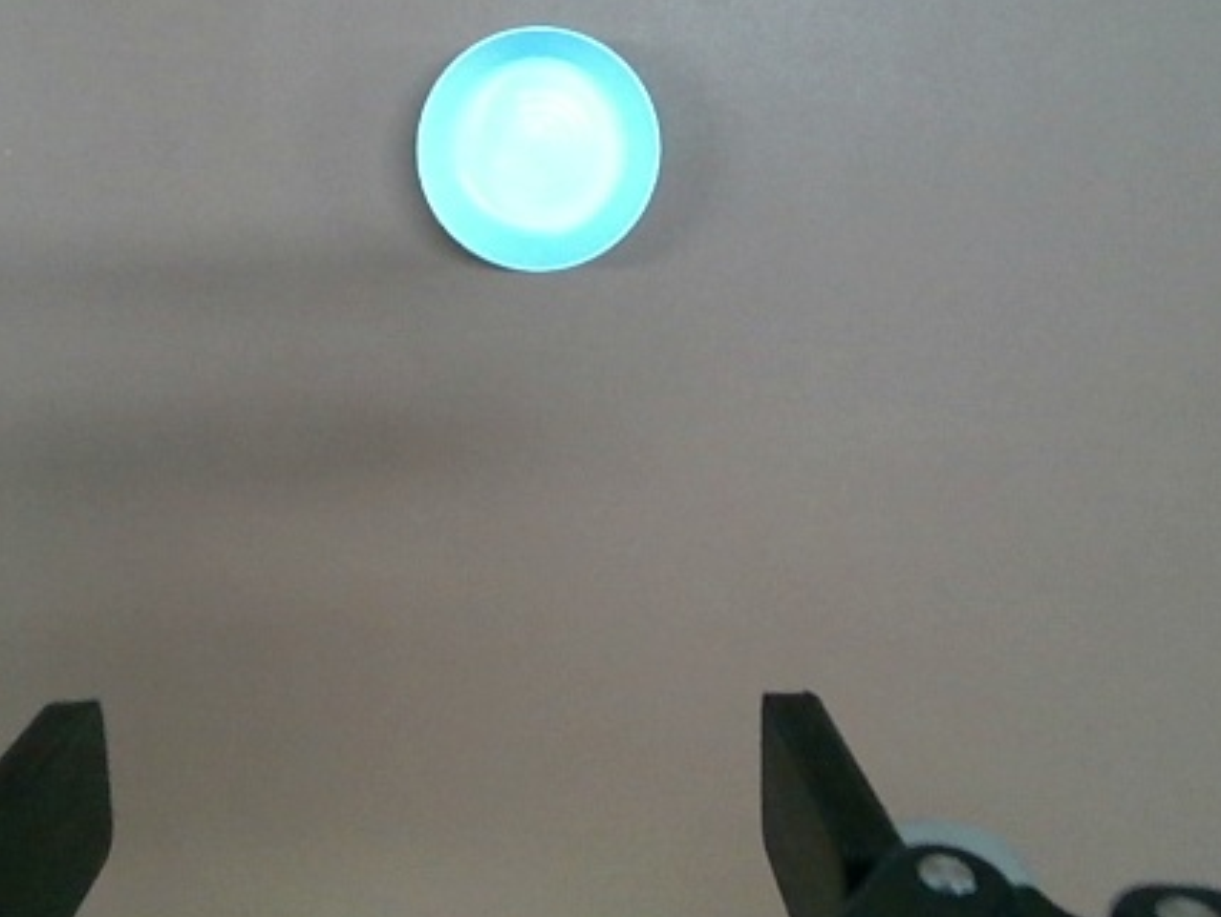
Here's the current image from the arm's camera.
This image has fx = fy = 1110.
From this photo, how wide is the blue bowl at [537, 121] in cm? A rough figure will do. The width across the blue bowl at [537, 121] works out to 12cm.
